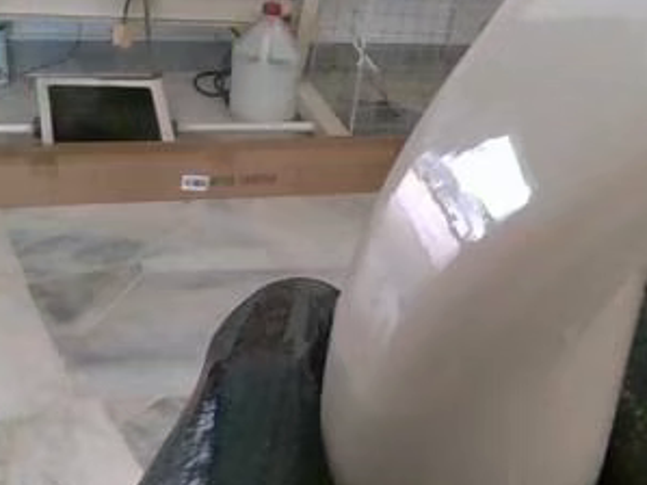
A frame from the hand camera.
which one is more distant the spot at (37,334) or the spot at (384,460) -> the spot at (37,334)
Where along the depth axis is the spot at (29,332), counting from the camera? Roughly is fine. -> around 1291 millimeters
Which sits further from the lens, the spot at (368,479) or the spot at (27,343)? -> the spot at (27,343)
I'd like to know which is nearer the camera: the spot at (94,408) or the spot at (295,379). -> the spot at (295,379)
distance the spot at (295,379) and the spot at (368,479)
Roughly is fine. -> around 12 millimeters
Say how far the spot at (384,460) is from the spot at (29,332). Roughly is fine. -> around 1310 millimeters
Between the spot at (27,343) and the spot at (94,408), how far is it? Roughly is fine. -> around 174 millimeters
